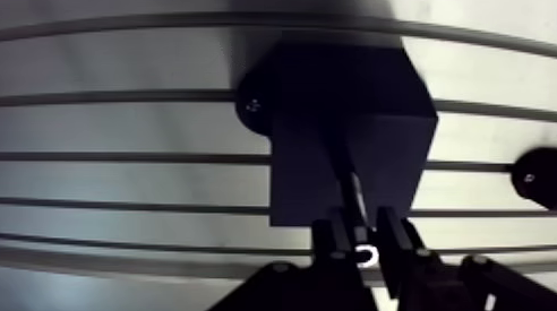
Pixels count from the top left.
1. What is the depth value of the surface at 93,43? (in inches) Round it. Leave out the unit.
9
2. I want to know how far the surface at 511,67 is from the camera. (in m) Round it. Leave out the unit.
0.24
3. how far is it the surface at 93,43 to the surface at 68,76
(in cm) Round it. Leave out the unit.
3
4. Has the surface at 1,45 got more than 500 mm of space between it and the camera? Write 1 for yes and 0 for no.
0
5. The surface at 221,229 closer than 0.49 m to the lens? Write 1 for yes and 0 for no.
1
